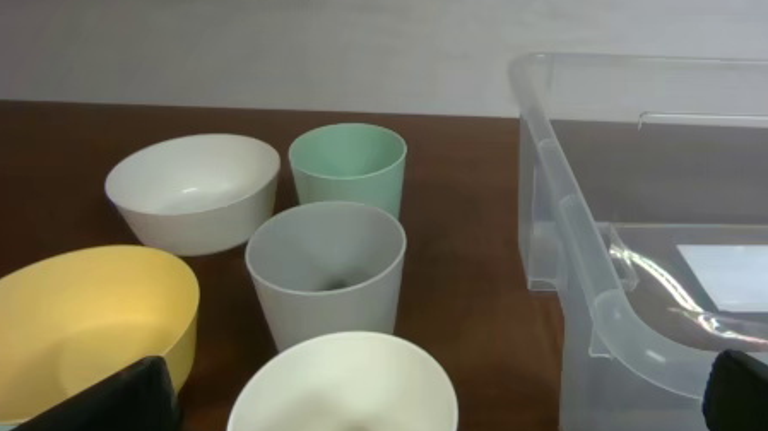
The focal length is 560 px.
Prompt: Which image direction, right or left, takes a centred tool toward the container located at (x=756, y=195)?
Response: Right.

Prompt: To grab the container located at (x=756, y=195), should the gripper move toward the left or right side of the image?
Response: Right.

